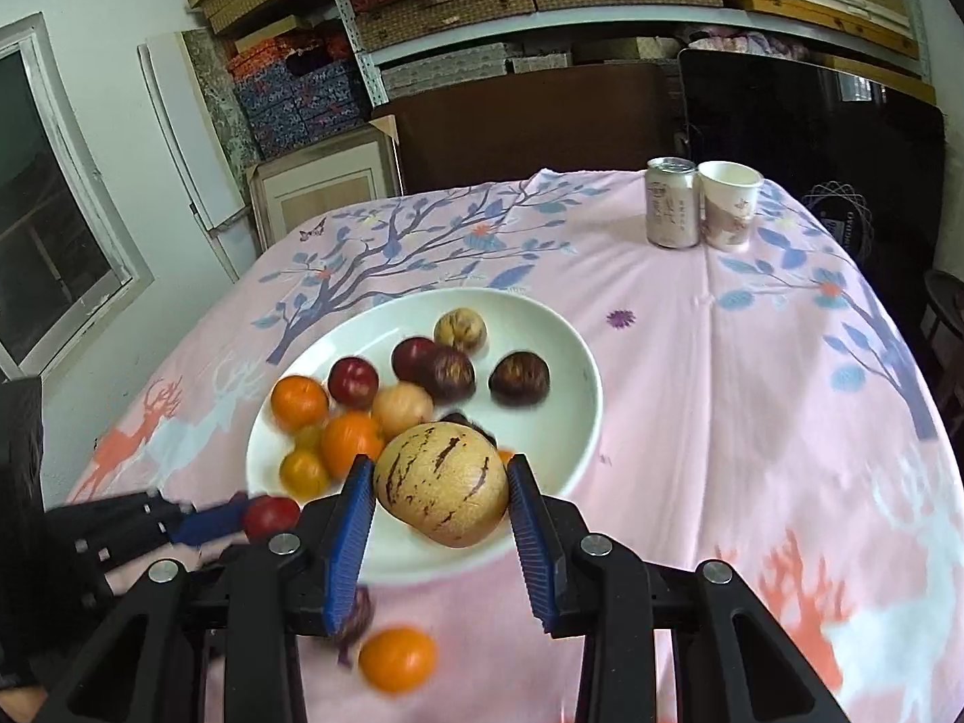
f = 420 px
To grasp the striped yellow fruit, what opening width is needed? around 0.038 m
